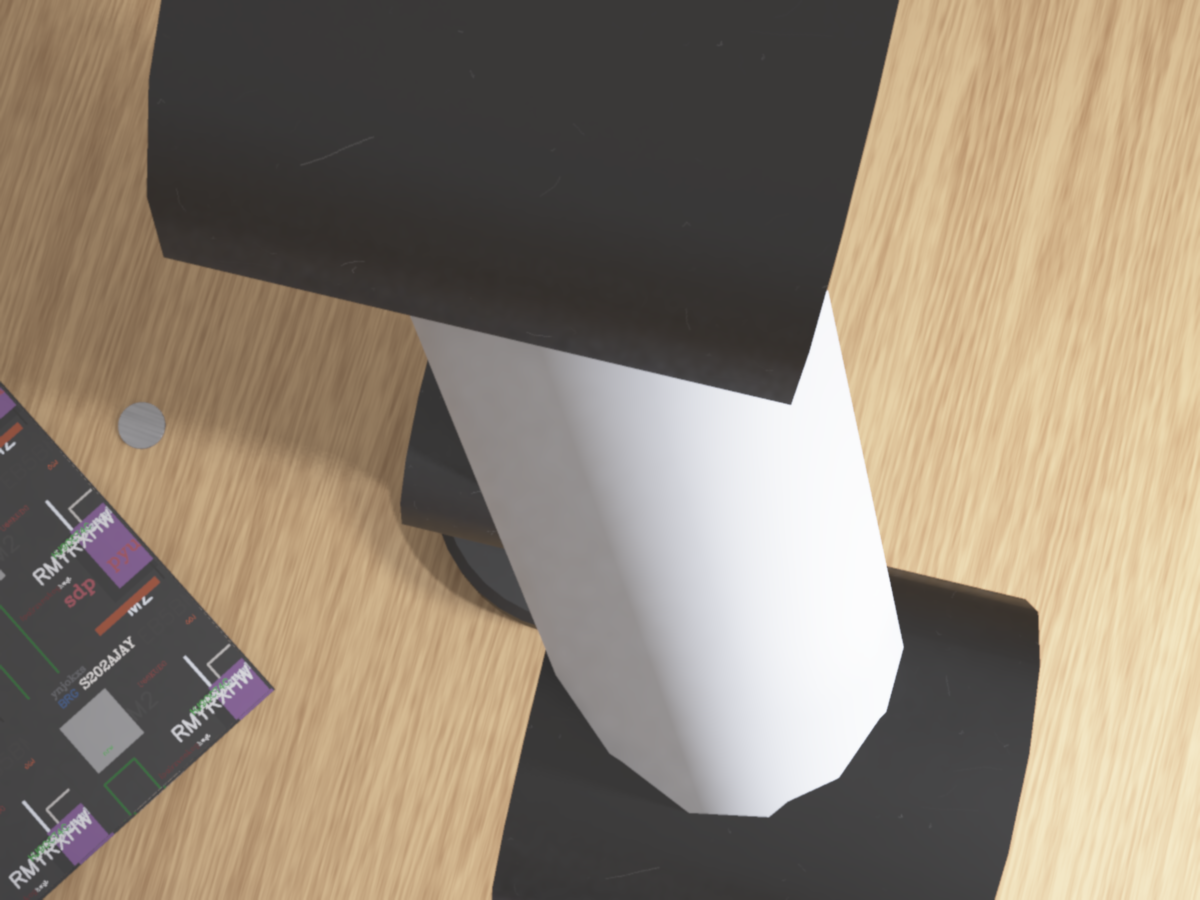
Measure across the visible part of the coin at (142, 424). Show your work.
Actual span ~ 1.8 cm
Endpoints: (125, 442), (158, 409)
Apparent span = sqrt((158 - 125)**2 + (442 - 409)**2) = 47 px
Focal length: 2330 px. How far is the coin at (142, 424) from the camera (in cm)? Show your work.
Depth = focal length * actual span / apparent span = 2330 * 1.8 / 47 = 89.2 cm
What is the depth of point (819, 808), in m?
0.439
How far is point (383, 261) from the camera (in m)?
0.323
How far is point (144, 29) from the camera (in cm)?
93.8
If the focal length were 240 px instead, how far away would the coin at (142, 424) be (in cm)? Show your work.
Depth = focal length * actual span / apparent span = 240 * 1.8 / 47 = 9.2 cm
